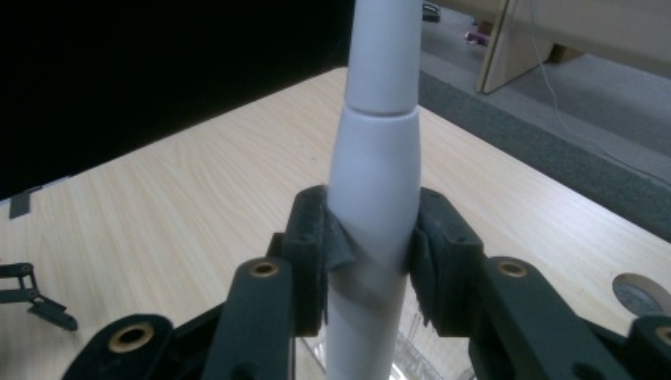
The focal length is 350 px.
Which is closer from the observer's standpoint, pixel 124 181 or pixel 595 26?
pixel 124 181

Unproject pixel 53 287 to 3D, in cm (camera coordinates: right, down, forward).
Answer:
(-29.3, 10.2, 35.5)

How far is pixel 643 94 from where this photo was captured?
1610 millimetres

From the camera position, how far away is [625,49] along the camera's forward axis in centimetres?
116.0

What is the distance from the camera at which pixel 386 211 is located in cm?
8.4

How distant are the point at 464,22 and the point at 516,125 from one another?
3.616 feet

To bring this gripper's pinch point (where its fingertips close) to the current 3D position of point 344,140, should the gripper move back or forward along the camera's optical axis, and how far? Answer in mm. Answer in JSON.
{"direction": "back", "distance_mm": 29}

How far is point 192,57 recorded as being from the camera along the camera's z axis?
601 millimetres

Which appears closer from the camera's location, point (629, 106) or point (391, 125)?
point (391, 125)

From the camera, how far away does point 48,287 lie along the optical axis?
35.5cm

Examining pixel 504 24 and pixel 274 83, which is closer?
pixel 274 83

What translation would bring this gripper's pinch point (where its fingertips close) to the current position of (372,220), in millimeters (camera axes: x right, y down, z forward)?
(0, 1, -27)

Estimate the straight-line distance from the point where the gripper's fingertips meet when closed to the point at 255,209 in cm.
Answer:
32.1

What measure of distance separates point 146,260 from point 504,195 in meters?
0.41

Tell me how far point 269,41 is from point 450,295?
0.70m

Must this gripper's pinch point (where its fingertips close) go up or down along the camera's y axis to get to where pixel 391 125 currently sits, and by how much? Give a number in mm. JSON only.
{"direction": "up", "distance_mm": 21}

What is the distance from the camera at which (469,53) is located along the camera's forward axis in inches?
77.41

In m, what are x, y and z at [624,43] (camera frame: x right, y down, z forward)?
(0.979, -0.495, 1.157)

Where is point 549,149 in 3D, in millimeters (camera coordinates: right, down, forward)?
(905, -169, 1439)

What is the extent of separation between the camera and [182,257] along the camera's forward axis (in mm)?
372

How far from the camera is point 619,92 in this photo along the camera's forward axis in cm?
163.2

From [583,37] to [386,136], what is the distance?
1.58 metres

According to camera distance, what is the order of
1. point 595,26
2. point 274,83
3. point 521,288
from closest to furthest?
point 521,288 → point 274,83 → point 595,26

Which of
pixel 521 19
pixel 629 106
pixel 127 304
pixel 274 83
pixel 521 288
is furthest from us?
pixel 629 106

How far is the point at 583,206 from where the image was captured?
39.3 cm

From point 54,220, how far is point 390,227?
1.600 ft

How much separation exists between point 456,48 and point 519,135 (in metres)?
0.78
